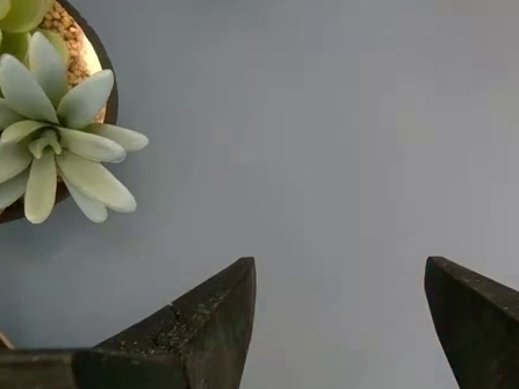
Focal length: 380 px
Is 4.6 cm more than the distance from the fingertips to the small succulent located at column 27, row 113? Answer: No
